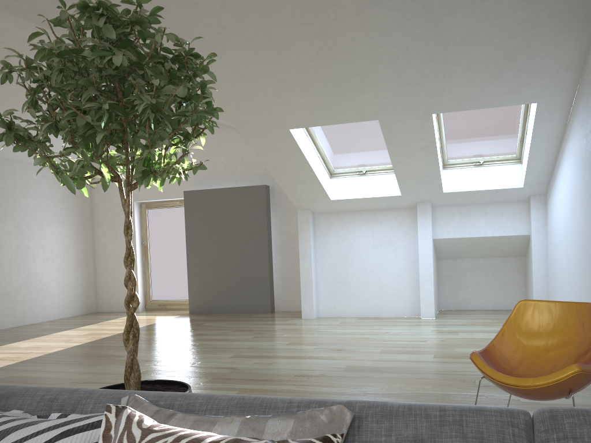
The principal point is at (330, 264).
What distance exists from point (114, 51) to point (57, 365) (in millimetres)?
4544

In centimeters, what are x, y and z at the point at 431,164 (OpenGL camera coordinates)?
(127, 126, -648)

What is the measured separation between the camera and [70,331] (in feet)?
25.0

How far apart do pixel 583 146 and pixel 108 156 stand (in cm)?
439

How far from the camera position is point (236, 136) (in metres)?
9.34

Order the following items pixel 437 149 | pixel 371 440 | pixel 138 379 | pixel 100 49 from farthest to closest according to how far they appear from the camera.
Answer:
pixel 437 149
pixel 138 379
pixel 100 49
pixel 371 440

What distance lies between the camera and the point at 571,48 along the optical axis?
4495 mm

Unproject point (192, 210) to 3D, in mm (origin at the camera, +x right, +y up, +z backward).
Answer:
(-2509, 964, -9283)

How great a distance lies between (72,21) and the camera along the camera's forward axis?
167 cm

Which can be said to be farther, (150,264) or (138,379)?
(150,264)

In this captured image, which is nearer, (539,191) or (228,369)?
(228,369)

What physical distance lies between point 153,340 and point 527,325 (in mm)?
4953

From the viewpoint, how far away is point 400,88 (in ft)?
16.9

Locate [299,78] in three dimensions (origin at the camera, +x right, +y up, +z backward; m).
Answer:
(-0.31, 1.84, -5.10)

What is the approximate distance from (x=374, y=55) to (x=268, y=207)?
4.61 metres

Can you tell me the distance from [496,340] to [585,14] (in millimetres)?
2915

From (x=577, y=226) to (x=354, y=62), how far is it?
276cm

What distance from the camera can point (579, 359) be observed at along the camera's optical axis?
9.21 feet

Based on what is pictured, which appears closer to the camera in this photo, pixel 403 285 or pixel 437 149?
pixel 437 149

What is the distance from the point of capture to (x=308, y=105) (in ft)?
18.1

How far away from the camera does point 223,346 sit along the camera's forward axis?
5.93 meters

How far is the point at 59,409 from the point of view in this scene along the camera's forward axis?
147 centimetres

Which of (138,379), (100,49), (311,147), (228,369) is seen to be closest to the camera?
(100,49)
